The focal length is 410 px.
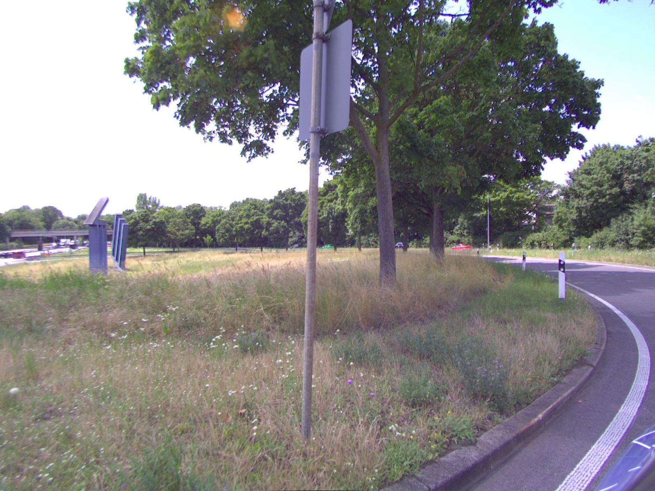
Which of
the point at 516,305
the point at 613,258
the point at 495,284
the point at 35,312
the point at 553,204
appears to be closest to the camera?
the point at 35,312

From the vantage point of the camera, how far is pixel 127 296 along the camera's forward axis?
22.9 feet

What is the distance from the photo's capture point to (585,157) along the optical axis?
6202 cm

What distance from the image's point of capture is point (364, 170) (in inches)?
564

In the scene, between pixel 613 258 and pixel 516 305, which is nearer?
pixel 516 305

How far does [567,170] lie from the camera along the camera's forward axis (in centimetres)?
5360

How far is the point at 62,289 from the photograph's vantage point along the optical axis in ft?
23.4

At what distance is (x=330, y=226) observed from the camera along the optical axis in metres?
69.3

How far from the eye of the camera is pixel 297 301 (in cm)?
649

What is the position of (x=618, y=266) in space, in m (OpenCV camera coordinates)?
(16.09, 1.09, 22.84)

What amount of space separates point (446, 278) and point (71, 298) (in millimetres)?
8582

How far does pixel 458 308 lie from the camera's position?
8519 mm

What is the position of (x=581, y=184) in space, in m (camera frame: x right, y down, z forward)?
(31.56, -7.31, 51.08)

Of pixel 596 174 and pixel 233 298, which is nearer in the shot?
pixel 233 298

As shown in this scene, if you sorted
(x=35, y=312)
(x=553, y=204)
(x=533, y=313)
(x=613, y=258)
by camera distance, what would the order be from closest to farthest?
(x=35, y=312), (x=533, y=313), (x=613, y=258), (x=553, y=204)

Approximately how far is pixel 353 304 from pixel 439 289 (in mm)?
2391

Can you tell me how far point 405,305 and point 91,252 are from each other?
65758 millimetres

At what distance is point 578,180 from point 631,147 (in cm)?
1470

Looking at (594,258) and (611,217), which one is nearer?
(594,258)

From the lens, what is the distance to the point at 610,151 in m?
48.4

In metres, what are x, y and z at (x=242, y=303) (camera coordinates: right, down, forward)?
(-1.46, 0.96, 6.92)

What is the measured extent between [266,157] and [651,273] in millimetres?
16926

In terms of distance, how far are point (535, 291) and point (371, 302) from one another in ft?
20.8
